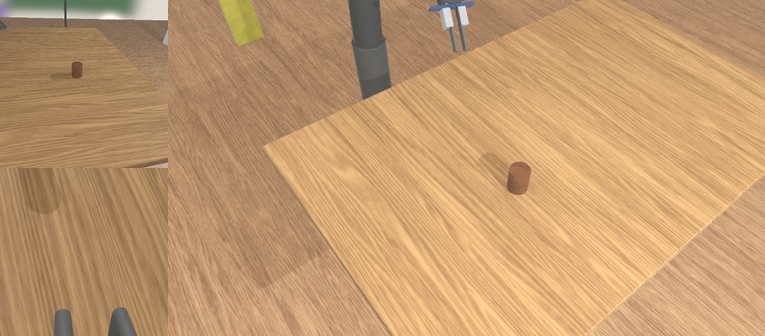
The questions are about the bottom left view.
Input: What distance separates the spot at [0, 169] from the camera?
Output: Approx. 31.0 cm
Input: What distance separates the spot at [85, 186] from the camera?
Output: Approx. 33.4 cm
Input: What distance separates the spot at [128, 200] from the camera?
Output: Approx. 34.3 cm
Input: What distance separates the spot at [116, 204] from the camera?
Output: Approx. 33.7 cm
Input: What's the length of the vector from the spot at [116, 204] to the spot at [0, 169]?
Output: Approx. 15.6 cm
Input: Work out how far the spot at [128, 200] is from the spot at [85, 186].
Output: Approx. 6.1 cm
